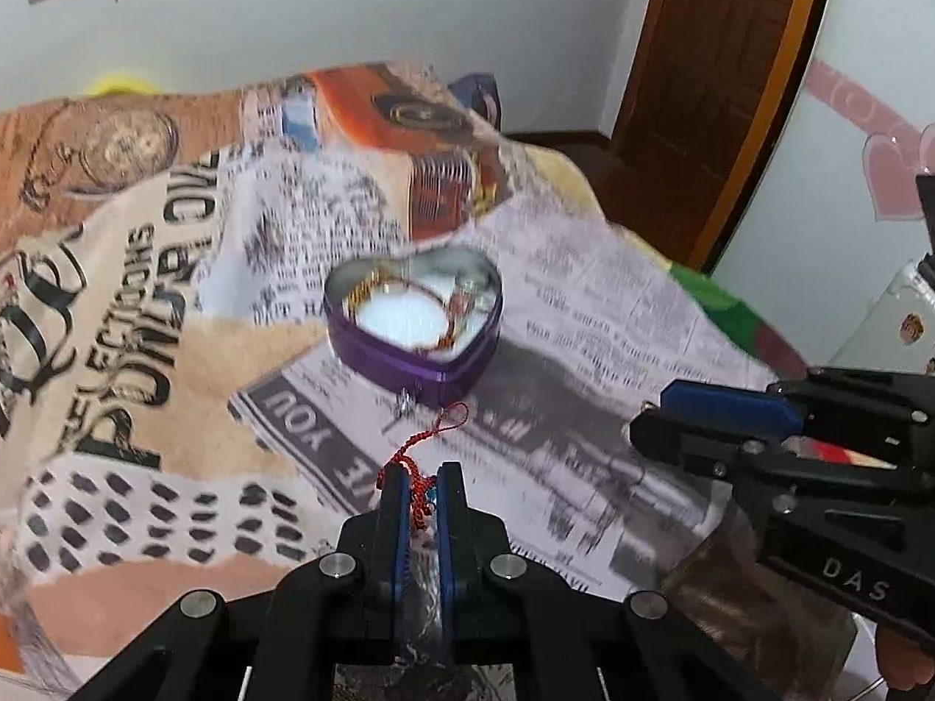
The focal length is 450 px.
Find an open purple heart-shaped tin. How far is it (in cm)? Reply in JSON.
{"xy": [425, 372], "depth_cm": 21.5}
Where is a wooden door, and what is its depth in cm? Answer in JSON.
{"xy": [719, 37], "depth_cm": 113.6}
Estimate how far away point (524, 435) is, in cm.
21.2
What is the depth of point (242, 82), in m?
1.091
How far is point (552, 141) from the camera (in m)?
1.887
